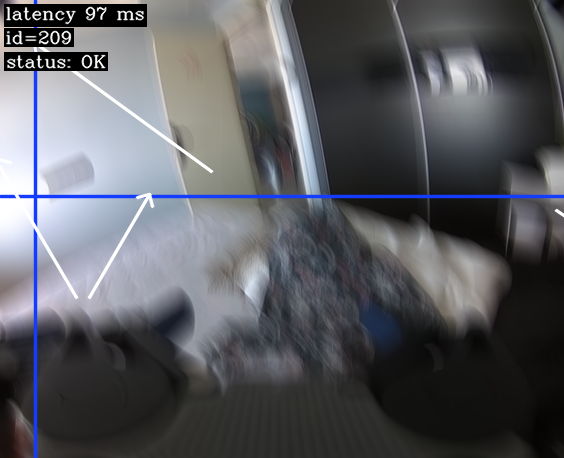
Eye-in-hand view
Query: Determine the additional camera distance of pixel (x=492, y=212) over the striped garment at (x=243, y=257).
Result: Relative to the camera, pixel (x=492, y=212) is deeper than the striped garment at (x=243, y=257) by 35.7 cm.
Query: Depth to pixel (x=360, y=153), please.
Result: The estimated depth of pixel (x=360, y=153) from the camera is 175.3 cm.
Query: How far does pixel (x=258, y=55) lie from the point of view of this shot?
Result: The scene depth at pixel (x=258, y=55) is 386.3 cm.
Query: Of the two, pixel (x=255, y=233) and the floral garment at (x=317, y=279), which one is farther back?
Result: As for pixel (x=255, y=233) and the floral garment at (x=317, y=279), the farther away is pixel (x=255, y=233).
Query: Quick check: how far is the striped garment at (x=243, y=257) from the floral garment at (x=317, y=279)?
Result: The real-world distance between the striped garment at (x=243, y=257) and the floral garment at (x=317, y=279) is approximately 33.5 cm.
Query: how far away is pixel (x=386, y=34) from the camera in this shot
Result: Relative to the camera, pixel (x=386, y=34) sits at a depth of 115.3 cm.
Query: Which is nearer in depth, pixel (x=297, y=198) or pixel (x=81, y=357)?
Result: Looking at pixel (x=297, y=198) and pixel (x=81, y=357), what sits nearer the lens is pixel (x=81, y=357).
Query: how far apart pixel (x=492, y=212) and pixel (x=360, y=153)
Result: Measured point to point, pixel (x=492, y=212) and pixel (x=360, y=153) are 100.7 cm apart.
